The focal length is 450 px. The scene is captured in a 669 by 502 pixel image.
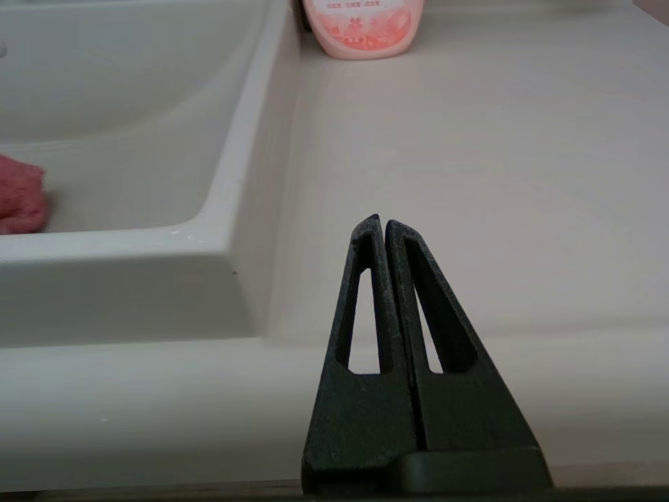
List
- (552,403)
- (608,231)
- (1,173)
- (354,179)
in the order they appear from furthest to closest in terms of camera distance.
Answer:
(1,173) → (354,179) → (608,231) → (552,403)

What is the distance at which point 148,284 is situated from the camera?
18.2cm

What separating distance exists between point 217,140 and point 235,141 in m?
0.147

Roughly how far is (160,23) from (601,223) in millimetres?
391

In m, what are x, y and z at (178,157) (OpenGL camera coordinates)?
(-0.134, 0.080, -0.392)

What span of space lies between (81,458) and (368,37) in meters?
0.369

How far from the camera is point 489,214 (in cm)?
26.0

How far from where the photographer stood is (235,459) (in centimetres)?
19.5

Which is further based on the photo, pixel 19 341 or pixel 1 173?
pixel 1 173

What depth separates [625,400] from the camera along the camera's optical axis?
0.180m

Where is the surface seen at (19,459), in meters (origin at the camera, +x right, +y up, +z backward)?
(-0.135, -0.090, -0.196)

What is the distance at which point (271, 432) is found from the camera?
0.187m

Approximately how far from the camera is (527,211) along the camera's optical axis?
0.258m

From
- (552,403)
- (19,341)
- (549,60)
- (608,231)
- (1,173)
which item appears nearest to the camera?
(552,403)

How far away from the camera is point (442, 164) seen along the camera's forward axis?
29.4 cm

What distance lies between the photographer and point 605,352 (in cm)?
18.6

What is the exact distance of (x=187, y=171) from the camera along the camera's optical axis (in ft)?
1.217

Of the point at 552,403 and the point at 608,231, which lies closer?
the point at 552,403

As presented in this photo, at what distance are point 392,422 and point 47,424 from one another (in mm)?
182

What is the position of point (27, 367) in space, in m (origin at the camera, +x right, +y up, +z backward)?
(-0.133, -0.051, -0.198)

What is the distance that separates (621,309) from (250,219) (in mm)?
183

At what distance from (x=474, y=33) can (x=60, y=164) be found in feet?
1.355
